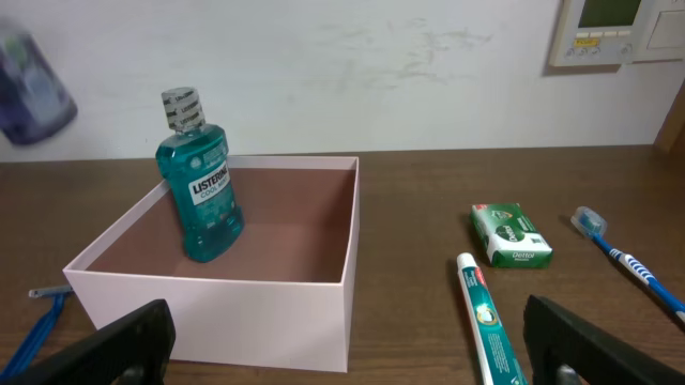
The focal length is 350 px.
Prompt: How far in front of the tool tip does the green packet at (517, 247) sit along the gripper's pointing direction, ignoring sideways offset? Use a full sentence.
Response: The forward offset of the green packet at (517, 247) from the gripper's fingertips along the tool axis is 8 in.

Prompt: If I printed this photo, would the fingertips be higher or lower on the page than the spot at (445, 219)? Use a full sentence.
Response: In the photo, the fingertips appear lower than the spot at (445, 219).

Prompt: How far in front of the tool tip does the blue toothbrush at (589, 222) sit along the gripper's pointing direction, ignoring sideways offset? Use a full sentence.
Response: The forward offset of the blue toothbrush at (589, 222) from the gripper's fingertips along the tool axis is 11 in.

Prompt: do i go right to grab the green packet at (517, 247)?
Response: yes

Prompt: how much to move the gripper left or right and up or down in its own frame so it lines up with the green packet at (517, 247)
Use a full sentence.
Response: The sideways and vertical offset from the gripper's axis to the green packet at (517, 247) is 7 in to the right and 5 in down.

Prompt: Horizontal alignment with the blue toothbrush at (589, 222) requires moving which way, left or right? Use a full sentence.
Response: To reach the blue toothbrush at (589, 222), the hand has to go right.

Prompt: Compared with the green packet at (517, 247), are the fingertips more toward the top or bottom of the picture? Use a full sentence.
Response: The fingertips are closer to the bottom edge than the green packet at (517, 247).

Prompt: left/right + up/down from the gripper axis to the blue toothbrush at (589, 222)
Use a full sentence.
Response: To line the gripper up with the blue toothbrush at (589, 222) in its own frame, it should move 11 in to the right and 5 in down.

